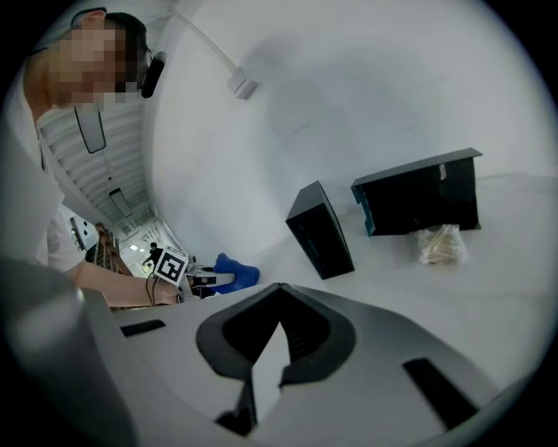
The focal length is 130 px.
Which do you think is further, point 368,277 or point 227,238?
point 227,238

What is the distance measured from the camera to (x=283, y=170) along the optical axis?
451 mm

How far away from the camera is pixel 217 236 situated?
1.000m

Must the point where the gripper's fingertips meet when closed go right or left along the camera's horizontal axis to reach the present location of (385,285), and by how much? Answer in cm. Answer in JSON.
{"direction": "right", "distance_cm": 17.1}

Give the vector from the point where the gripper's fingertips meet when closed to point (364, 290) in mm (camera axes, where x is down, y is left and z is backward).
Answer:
(58, -143, -72)

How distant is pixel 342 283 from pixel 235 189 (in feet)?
1.936

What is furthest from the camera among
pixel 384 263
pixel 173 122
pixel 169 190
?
pixel 169 190

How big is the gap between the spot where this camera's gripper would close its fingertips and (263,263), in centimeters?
38.2

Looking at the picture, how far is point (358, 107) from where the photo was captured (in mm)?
246

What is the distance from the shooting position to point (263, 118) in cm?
37.9

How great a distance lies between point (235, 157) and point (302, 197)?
0.399 meters

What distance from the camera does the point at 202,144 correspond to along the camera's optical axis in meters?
0.577

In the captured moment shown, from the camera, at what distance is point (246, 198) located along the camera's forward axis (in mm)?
617

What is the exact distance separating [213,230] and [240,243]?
30.6 centimetres

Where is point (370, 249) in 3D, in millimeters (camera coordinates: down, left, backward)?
(58, -188, -241)

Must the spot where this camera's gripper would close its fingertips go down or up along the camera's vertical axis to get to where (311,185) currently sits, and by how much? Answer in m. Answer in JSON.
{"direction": "up", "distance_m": 0.162}

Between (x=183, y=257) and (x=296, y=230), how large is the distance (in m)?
0.261

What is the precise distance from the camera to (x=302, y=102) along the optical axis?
30.2cm

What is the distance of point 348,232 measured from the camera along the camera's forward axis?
1.097 feet

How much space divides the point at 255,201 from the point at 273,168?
0.188m

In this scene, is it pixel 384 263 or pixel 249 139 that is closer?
pixel 384 263

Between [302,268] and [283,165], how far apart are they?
0.339 m

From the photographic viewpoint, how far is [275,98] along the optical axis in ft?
1.068

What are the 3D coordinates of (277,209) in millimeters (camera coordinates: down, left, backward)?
(-49, 9, -558)

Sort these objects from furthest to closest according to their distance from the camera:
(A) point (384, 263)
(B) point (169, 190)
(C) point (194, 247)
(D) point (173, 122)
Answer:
(C) point (194, 247) → (B) point (169, 190) → (D) point (173, 122) → (A) point (384, 263)

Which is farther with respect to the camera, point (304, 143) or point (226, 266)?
point (304, 143)

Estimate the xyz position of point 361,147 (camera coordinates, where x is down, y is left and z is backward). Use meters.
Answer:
(-0.200, -0.223, -0.299)
